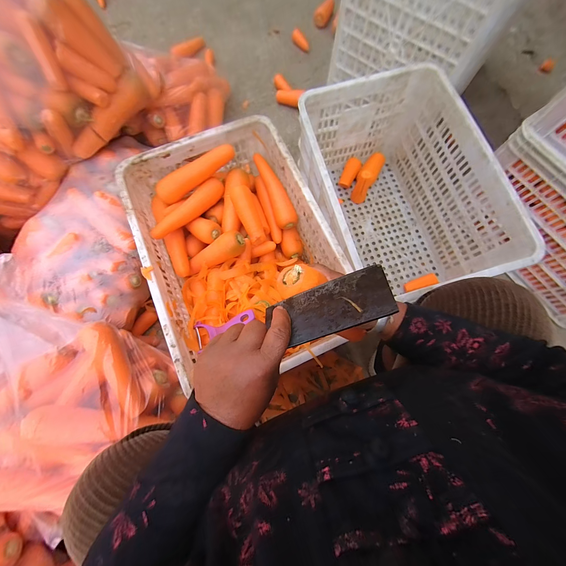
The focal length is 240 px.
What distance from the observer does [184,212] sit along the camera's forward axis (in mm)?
530

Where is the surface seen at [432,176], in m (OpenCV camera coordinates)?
(0.386, -0.275, 0.624)

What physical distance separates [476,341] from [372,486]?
0.189 metres

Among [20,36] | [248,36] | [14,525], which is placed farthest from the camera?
[248,36]

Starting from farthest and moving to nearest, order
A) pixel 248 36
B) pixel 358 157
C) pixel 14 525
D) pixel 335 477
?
pixel 248 36
pixel 358 157
pixel 14 525
pixel 335 477

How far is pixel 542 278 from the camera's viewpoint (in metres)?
0.600

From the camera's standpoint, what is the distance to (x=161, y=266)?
49.6 centimetres

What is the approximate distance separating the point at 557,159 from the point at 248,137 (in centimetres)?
62.0

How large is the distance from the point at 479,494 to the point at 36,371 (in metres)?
0.567

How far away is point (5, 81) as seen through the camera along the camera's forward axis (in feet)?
1.382

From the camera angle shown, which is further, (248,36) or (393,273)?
(248,36)

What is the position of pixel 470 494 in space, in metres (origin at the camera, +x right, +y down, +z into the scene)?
(0.112, 0.126, 0.144)

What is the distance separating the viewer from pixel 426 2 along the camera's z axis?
1.537 ft

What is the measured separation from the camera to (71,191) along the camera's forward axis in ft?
1.734

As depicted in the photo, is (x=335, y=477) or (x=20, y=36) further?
(x=20, y=36)

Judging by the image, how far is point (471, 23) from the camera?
445 mm

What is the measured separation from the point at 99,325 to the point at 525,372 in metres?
0.600

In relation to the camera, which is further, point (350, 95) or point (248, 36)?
point (248, 36)

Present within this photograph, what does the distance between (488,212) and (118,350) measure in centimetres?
78.7

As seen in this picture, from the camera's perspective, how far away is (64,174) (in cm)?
54.1

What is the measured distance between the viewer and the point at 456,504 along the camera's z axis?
0.144 meters

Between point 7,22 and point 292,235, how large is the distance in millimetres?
596

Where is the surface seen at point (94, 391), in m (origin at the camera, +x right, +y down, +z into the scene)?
(-0.317, 0.183, 0.407)
